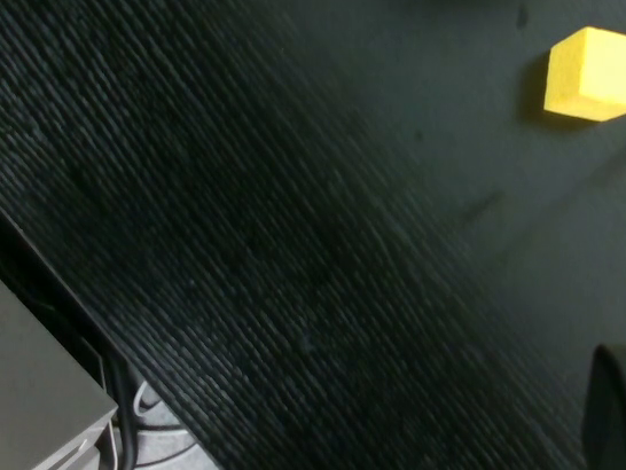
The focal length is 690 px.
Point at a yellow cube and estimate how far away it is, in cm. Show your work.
Location: (594, 72)
Opposite edges: (590, 120), (602, 28)
Size in the image = sqrt((602 - 590)**2 + (120 - 28)**2) = 93 px
True size ~ 4.7 cm
Distance from the camera = focal length * true size / size in the image = 690 * 4.7 / 93 = 34.9 cm
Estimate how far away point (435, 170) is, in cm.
34.7
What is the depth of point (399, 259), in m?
0.34
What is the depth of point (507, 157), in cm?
36.0
